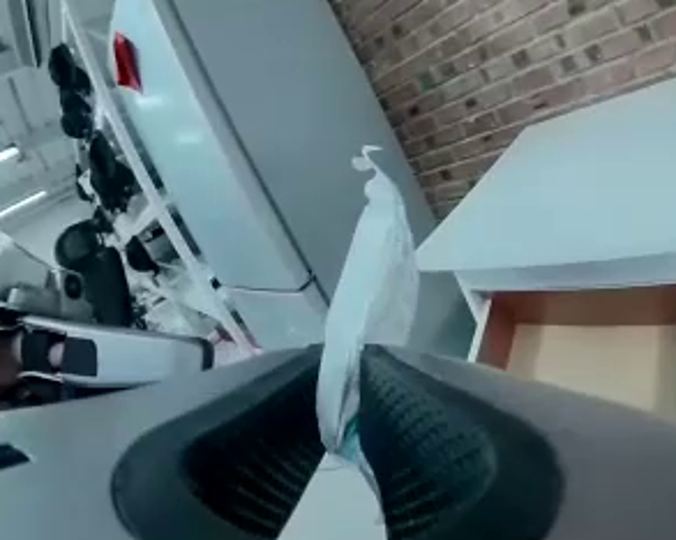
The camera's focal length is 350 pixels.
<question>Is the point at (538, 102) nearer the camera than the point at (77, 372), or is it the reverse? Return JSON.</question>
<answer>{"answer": "point at (77, 372)"}</answer>
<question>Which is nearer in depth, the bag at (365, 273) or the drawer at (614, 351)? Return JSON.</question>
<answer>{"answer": "bag"}</answer>
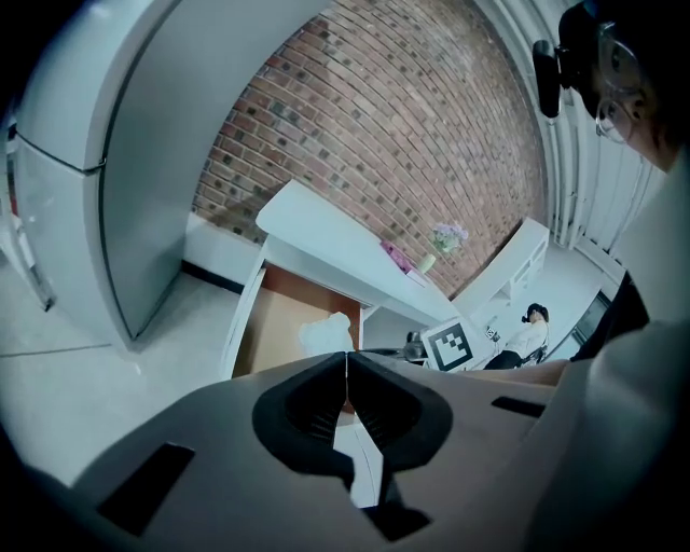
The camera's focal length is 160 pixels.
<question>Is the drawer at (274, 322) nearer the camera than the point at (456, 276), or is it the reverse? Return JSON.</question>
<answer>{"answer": "drawer at (274, 322)"}</answer>
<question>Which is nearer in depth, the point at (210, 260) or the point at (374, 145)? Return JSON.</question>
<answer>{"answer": "point at (374, 145)"}</answer>
